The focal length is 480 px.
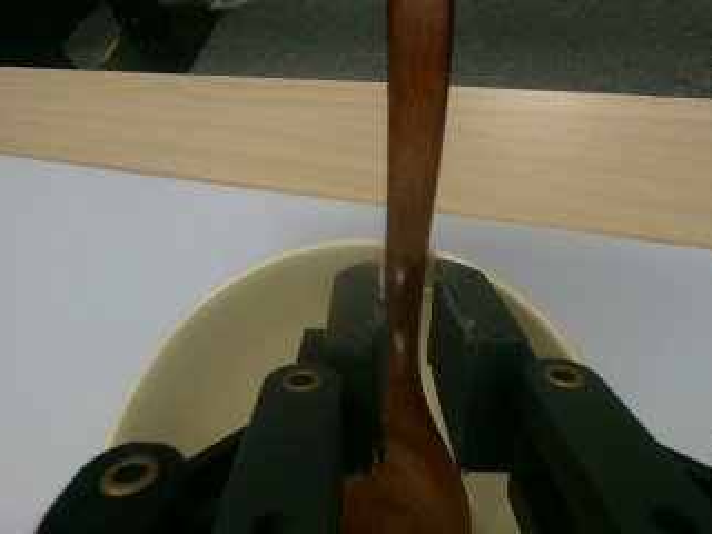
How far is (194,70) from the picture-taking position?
135.0 cm

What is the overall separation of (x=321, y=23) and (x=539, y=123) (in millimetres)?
1222

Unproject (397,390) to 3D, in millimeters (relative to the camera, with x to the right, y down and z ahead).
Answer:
(9, 26, 102)

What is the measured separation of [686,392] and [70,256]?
0.898 ft

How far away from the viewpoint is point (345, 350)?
0.243ft

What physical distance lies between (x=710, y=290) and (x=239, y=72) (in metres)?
1.32

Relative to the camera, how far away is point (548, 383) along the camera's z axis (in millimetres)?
68

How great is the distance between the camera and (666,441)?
0.15 meters

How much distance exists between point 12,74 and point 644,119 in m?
0.44

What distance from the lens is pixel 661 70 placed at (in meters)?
0.98

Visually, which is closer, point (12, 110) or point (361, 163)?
point (361, 163)

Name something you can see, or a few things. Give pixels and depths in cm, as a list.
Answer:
- wooden spoon [414,201]: 9.9 cm

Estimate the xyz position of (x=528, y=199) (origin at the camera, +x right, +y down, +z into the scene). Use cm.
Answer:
(8.0, -3.1, 22.3)

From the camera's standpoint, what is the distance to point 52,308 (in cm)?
23.6

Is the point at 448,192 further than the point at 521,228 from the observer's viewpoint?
Yes

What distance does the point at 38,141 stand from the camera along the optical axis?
0.33 m

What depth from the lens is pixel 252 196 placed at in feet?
0.77
